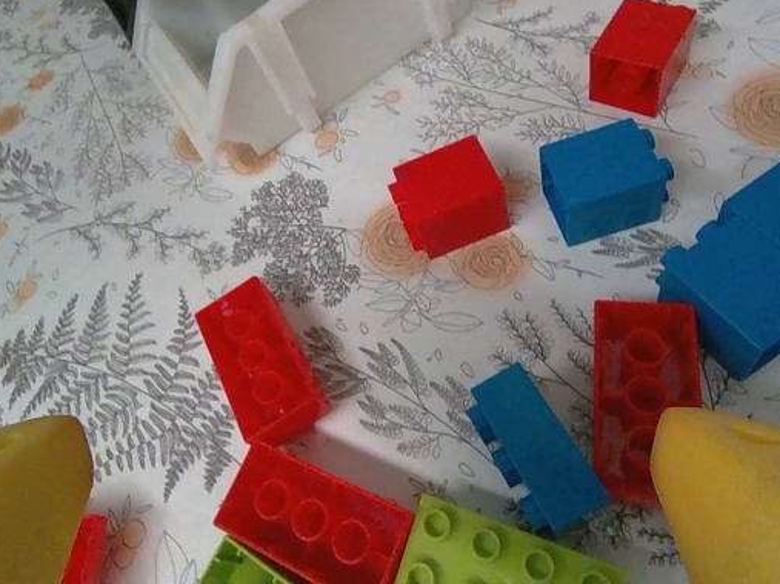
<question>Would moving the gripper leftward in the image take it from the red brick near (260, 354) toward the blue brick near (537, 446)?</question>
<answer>no</answer>
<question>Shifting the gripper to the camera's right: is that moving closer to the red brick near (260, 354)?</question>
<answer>no</answer>
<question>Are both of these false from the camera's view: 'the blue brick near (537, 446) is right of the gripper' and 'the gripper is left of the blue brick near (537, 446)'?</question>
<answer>no</answer>
